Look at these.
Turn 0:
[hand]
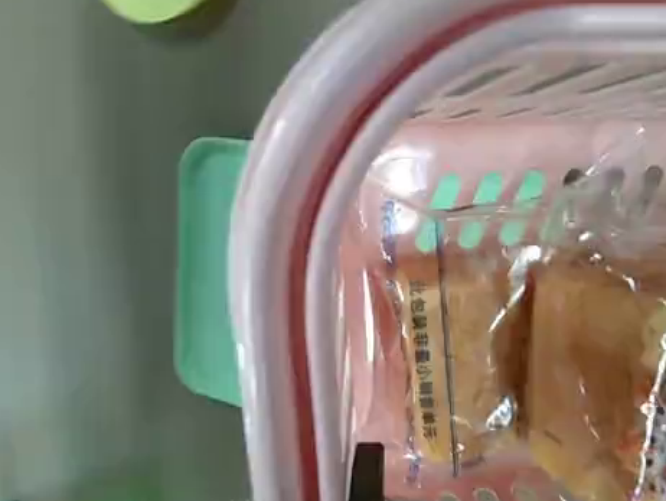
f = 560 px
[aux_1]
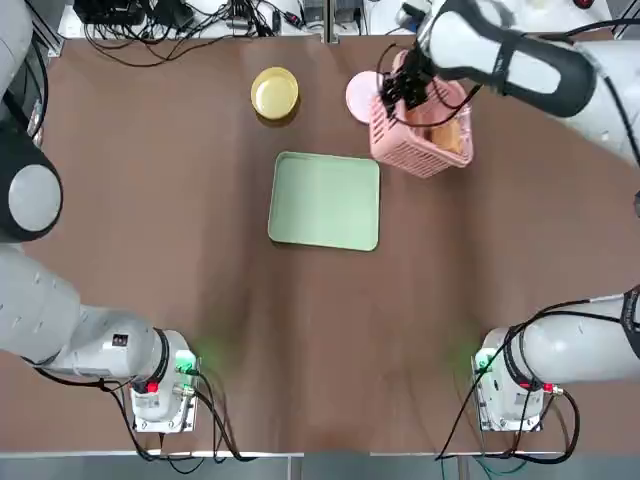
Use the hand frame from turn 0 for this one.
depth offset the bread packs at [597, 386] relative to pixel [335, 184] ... 5.6 inches
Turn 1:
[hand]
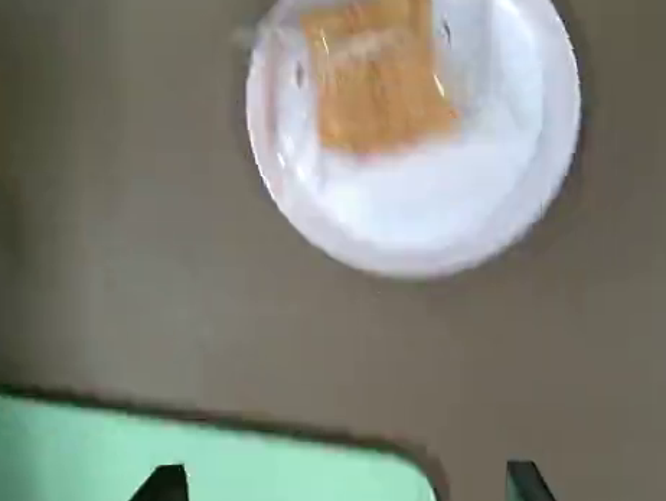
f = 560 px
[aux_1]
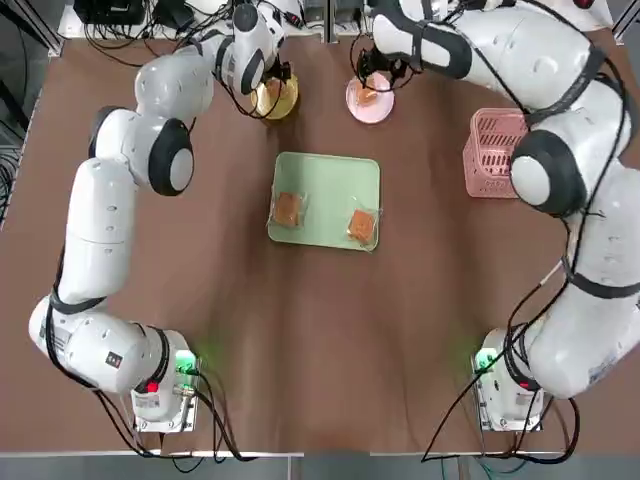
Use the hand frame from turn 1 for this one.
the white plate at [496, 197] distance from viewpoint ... 12.4 inches
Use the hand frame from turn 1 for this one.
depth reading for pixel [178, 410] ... 14.8 inches
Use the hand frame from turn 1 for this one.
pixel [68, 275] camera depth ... 14.9 inches
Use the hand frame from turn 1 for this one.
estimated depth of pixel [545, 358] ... 13.0 inches
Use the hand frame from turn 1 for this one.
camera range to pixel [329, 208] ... 13.2 inches
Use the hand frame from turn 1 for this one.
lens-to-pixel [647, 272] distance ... 12.3 inches
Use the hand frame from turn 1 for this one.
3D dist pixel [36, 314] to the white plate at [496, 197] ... 12.1 inches
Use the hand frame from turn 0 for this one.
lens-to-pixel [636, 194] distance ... 8.6 inches
